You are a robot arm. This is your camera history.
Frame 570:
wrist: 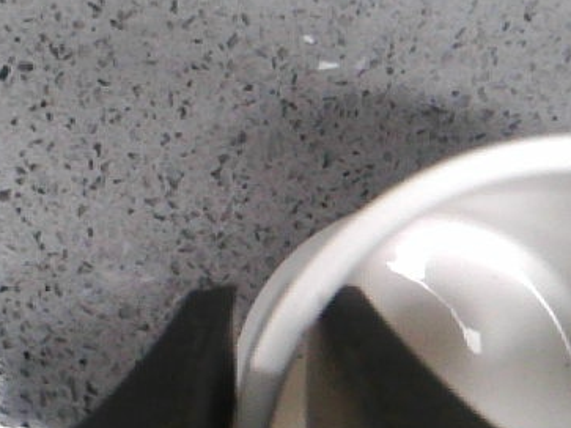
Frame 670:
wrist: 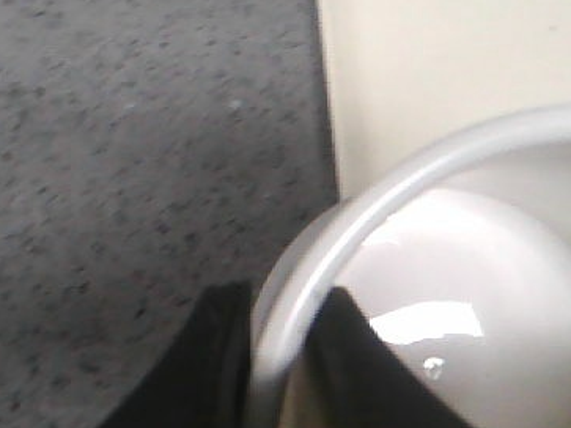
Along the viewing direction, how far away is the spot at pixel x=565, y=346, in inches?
about 6.9 in

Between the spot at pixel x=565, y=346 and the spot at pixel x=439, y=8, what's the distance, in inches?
about 6.8 in

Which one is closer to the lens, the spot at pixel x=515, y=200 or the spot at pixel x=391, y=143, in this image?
the spot at pixel x=515, y=200

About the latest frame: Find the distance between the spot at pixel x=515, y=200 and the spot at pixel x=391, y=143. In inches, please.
about 5.0 in

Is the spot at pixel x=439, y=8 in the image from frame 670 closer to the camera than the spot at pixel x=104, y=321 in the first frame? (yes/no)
no

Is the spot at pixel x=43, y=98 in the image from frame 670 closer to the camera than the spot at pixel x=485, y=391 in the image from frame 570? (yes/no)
no

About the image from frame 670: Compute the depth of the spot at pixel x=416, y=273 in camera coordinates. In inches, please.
about 6.8 in

